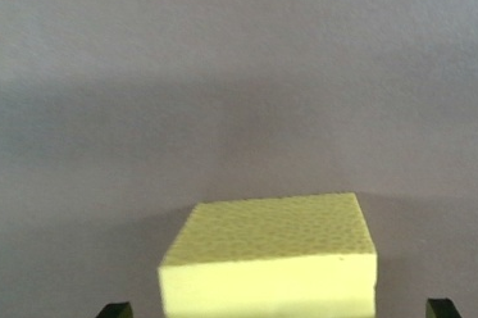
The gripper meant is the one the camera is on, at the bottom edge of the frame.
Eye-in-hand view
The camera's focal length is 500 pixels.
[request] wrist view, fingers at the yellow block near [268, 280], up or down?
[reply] up
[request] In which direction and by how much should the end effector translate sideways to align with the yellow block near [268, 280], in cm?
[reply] 0.1 to the left
